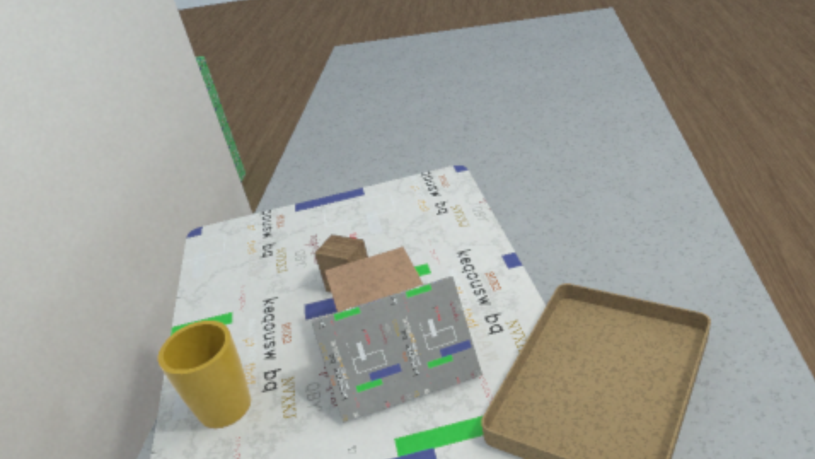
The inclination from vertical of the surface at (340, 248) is 89 degrees.
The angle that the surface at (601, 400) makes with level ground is 0 degrees.
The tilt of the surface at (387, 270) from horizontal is 0 degrees.
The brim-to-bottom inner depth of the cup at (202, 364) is 7.0 cm.
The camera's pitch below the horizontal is 34 degrees.
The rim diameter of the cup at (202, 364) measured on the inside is 5.1 cm.
